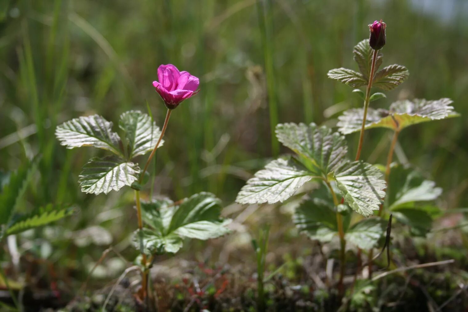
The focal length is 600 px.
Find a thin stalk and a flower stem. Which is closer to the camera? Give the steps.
Thin stalk: at (386, 181), depth ≈ 30.6 cm
Flower stem: at (139, 208), depth ≈ 27.4 cm
Compare the depths: 27.4 < 30.6
Answer: flower stem
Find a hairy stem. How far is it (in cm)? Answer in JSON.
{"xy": [341, 239], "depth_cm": 28.6}
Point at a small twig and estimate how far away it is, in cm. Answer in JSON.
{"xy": [413, 267], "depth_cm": 29.3}
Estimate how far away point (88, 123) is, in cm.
27.7
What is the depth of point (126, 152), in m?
0.276
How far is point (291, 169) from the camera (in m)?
0.279
